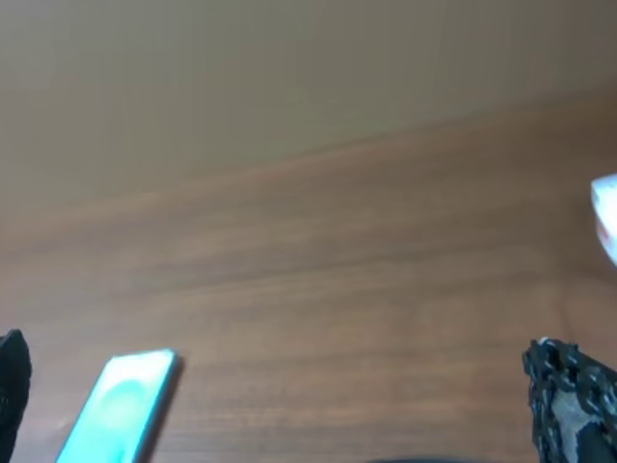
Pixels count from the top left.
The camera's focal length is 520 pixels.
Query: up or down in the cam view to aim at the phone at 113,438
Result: down
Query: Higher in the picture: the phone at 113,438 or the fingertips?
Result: the fingertips
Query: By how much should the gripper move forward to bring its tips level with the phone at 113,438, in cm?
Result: 18.6cm
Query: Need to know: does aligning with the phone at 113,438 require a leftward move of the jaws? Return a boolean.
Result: true
